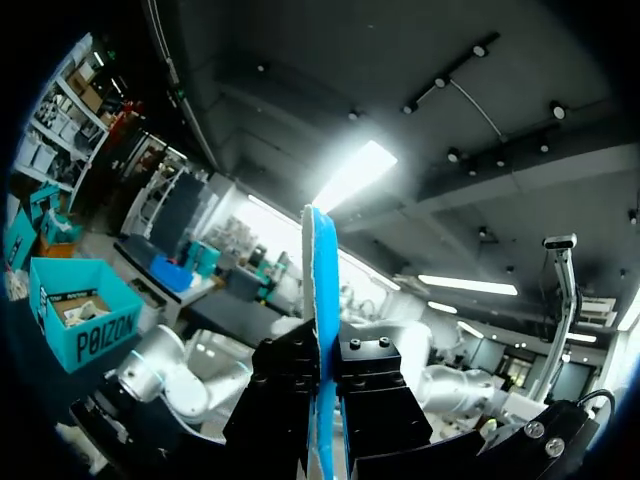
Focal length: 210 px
Tell me the distance from the camera to point (310, 150). Give it in meters. No need to be exact. Leave out the unit.
3.4
What's the depth to point (503, 244)? Give it in meters. No need to be exact. Leave out the unit.
2.6
What is the direct line distance between point (408, 291) and point (195, 316)? Give it in meters. No need to be exact. Leave out the unit.
5.7
In three-dimensional space, how far apart are point (178, 216) and point (401, 130)? Give it in meters. No need to be exact. Leave out the unit.
2.6
